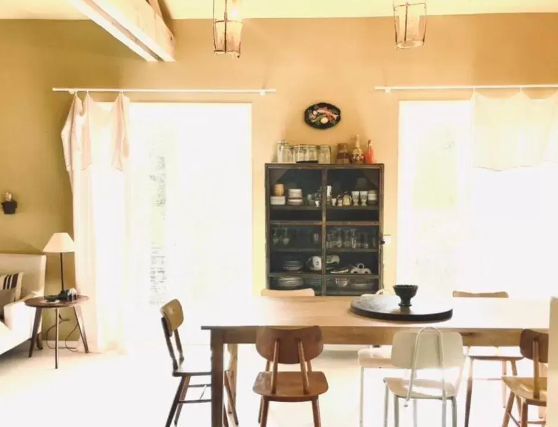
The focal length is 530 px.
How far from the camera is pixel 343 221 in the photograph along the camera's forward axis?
4.52 m

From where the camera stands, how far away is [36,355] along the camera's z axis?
464 cm

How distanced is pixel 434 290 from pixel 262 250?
5.34ft

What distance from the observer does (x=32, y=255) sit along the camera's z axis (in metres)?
4.76

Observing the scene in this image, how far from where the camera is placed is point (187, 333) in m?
4.92

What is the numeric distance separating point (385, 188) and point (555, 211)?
149 centimetres

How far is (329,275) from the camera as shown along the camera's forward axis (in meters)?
4.49

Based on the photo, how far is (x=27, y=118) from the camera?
4.81m

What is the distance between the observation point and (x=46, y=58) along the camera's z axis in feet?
15.7

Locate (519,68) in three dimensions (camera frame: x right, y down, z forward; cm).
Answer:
(211, -128, 461)

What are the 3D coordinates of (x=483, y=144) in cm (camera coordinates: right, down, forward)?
(174, -59, 447)

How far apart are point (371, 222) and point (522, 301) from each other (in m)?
1.46

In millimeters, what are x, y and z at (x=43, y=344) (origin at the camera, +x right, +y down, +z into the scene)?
(-2184, 1221, 4884)

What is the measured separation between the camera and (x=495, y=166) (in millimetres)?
4470

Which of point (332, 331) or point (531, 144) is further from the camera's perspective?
point (531, 144)

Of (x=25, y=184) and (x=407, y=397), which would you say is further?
(x=25, y=184)

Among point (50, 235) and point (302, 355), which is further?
point (50, 235)

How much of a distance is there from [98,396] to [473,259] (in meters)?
3.20

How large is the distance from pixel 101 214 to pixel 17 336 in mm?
1219

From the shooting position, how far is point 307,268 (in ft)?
15.1

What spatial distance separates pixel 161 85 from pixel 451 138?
268 cm
